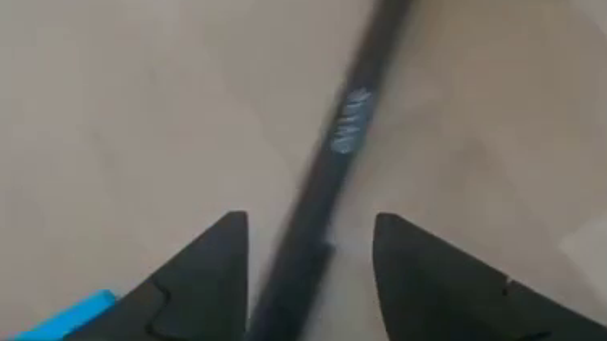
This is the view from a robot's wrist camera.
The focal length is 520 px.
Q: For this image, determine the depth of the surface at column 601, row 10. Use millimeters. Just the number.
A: 155
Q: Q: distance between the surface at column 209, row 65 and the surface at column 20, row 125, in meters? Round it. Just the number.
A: 0.07
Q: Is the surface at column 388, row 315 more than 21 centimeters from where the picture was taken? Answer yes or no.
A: no
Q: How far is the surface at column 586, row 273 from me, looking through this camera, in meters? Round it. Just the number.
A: 0.13
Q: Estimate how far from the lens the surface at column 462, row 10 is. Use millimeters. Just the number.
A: 161
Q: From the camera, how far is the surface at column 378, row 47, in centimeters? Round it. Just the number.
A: 16
